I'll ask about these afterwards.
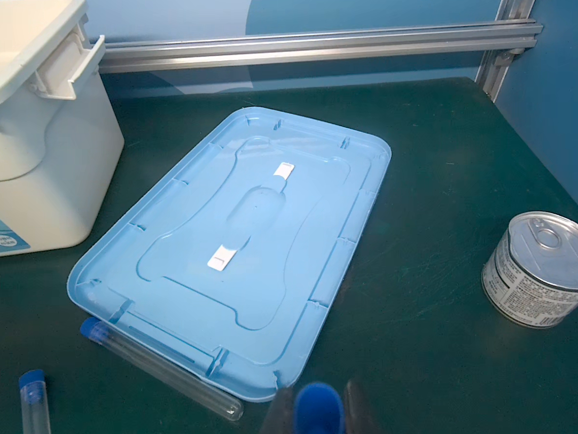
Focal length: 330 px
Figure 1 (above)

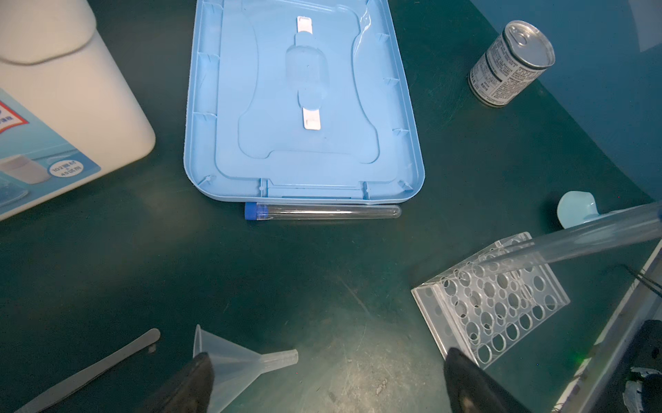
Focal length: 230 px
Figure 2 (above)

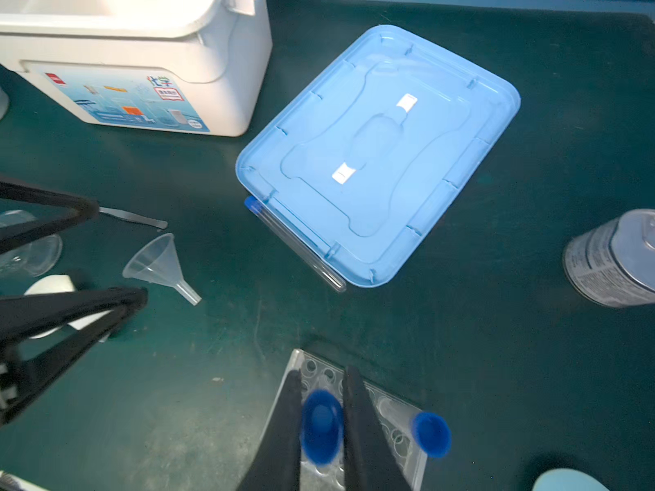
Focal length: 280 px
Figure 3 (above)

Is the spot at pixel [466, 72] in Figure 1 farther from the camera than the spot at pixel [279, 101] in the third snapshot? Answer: Yes
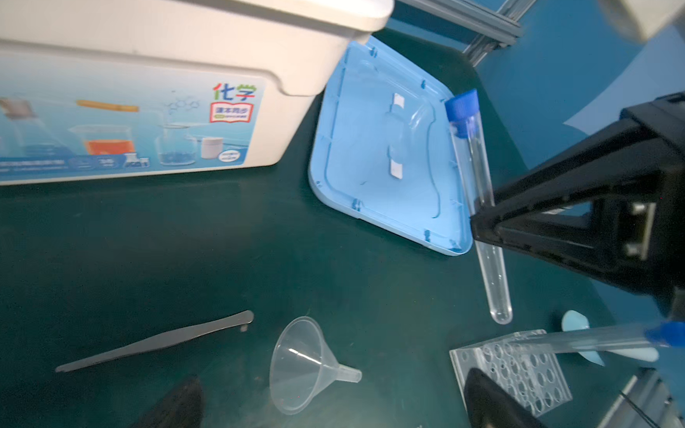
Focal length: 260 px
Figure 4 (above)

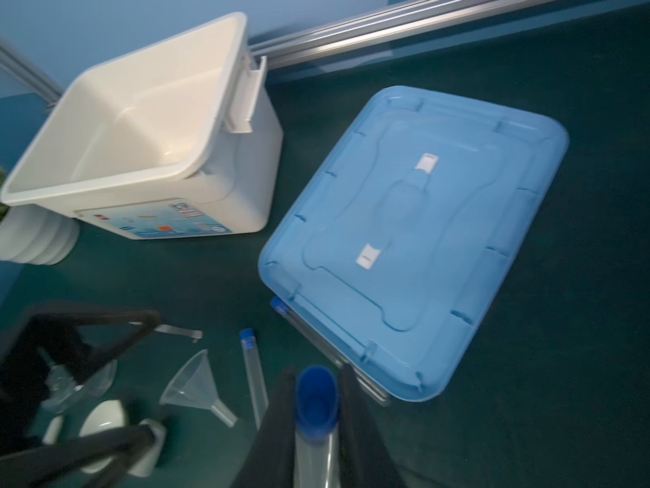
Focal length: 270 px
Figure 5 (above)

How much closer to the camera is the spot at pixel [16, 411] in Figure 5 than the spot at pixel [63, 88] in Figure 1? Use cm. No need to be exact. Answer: 15 centimeters
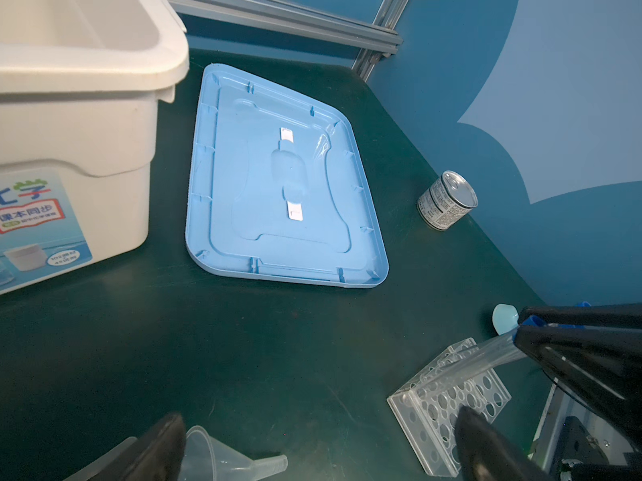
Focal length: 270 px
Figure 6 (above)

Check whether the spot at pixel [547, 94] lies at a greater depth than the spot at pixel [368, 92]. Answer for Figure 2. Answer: Yes
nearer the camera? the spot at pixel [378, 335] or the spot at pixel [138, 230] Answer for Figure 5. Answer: The spot at pixel [378, 335]
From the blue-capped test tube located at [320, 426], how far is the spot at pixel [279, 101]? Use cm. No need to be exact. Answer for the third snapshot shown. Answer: 41 centimeters
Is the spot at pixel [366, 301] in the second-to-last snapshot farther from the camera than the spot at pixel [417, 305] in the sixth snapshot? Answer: No
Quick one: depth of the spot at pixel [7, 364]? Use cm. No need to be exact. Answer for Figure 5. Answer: 15 centimeters
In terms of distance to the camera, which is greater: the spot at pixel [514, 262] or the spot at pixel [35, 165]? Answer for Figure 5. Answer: The spot at pixel [35, 165]
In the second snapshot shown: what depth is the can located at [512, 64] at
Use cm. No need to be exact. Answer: 29 centimeters
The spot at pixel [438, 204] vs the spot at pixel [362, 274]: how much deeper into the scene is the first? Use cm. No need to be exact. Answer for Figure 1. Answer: 5 centimeters
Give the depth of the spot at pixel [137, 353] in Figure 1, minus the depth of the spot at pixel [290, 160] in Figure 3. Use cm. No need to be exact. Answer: -7 centimeters
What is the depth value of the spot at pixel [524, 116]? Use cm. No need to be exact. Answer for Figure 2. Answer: 35 centimeters
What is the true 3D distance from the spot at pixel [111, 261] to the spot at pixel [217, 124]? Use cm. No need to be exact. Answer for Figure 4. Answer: 12 centimeters
